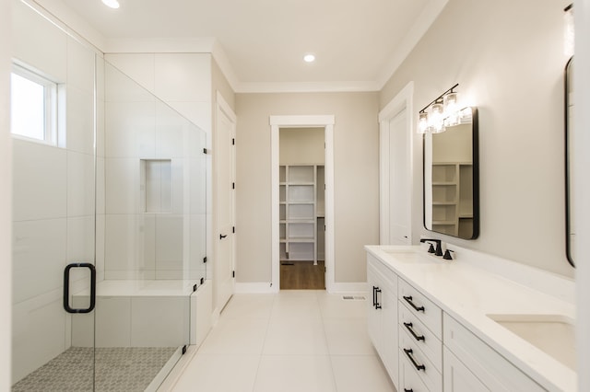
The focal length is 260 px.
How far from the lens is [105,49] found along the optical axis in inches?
100.0

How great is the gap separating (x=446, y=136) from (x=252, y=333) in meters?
2.41

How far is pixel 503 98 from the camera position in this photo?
4.52 feet

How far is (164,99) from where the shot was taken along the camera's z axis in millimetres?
2570

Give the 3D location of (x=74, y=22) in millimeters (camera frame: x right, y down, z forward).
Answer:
(-1854, -1459, 2150)

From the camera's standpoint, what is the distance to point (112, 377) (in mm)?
1721

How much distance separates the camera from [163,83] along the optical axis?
2.57 metres

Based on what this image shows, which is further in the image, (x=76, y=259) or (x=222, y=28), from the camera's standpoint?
(x=222, y=28)

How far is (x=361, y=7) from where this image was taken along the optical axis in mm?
2131

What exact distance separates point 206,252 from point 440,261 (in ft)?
6.75

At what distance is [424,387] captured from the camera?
4.05 feet

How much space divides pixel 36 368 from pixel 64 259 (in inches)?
26.2

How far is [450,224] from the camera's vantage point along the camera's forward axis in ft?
5.98

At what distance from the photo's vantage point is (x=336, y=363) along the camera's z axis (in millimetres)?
2035

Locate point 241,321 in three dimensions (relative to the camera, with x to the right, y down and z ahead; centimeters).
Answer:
(-57, 133, 271)

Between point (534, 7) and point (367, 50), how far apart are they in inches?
68.5

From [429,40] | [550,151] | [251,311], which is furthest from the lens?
[251,311]

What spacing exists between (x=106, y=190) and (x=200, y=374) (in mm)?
1651

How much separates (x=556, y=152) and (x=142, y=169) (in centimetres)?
279

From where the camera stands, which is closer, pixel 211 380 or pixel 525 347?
pixel 525 347

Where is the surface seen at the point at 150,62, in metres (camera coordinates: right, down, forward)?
(-1.45, -1.35, 2.58)

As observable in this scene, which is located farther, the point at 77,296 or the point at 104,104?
the point at 104,104

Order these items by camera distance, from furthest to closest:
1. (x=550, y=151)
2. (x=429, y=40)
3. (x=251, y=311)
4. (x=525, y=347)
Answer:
(x=251, y=311)
(x=429, y=40)
(x=550, y=151)
(x=525, y=347)
